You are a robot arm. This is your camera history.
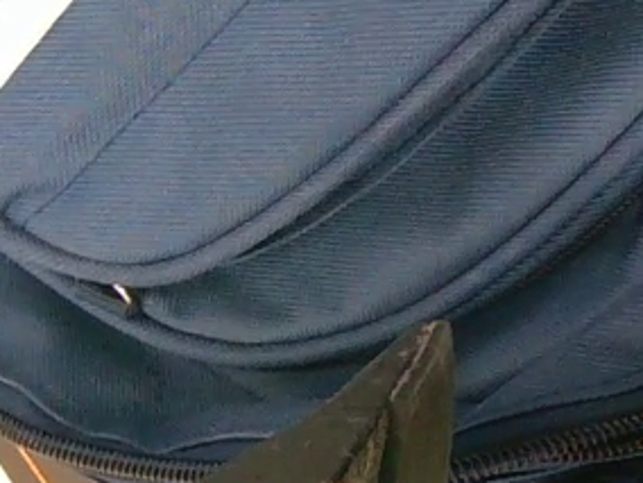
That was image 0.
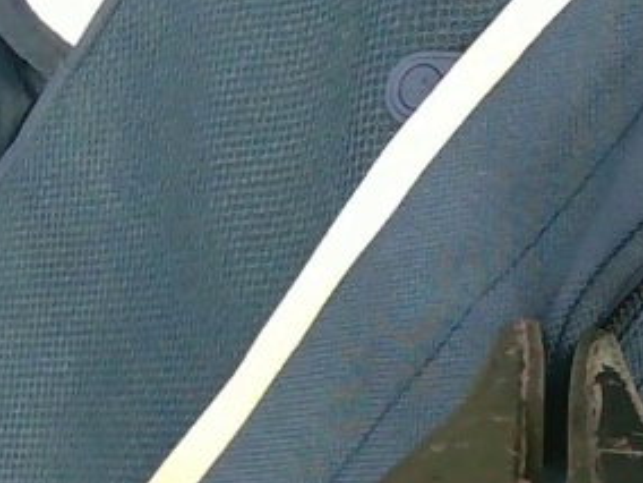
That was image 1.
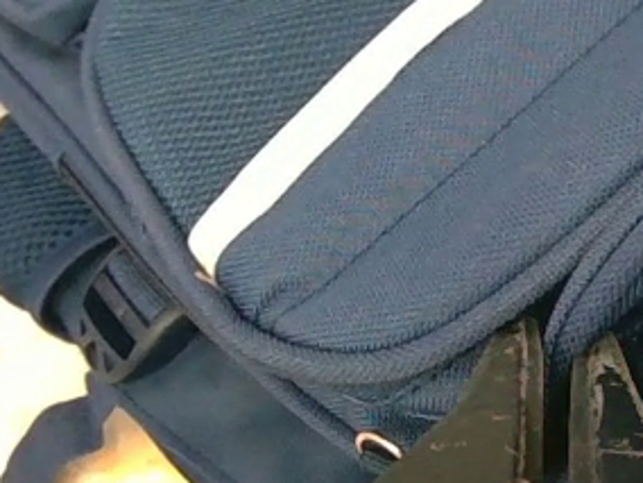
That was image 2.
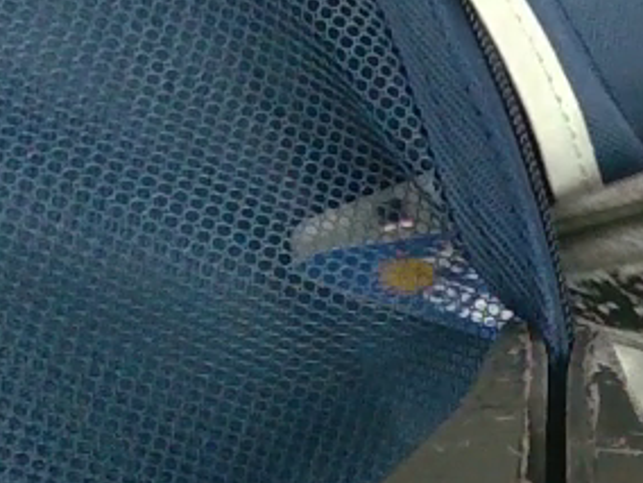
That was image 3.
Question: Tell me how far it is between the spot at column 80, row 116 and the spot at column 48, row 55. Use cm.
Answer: ~1.0 cm

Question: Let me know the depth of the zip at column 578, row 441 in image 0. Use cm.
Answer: ~16.0 cm

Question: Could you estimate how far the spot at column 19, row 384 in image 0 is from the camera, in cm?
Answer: ~20.5 cm

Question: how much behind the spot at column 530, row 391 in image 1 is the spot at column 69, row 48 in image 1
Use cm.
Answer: ~13.8 cm

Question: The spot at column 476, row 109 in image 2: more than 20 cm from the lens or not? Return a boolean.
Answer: false

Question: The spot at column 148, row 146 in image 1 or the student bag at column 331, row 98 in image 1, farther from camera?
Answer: the spot at column 148, row 146 in image 1

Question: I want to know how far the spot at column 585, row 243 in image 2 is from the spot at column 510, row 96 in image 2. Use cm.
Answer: ~3.2 cm

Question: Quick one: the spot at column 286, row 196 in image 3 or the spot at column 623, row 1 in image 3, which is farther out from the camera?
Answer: the spot at column 623, row 1 in image 3

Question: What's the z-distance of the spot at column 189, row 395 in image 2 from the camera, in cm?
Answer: ~26.8 cm

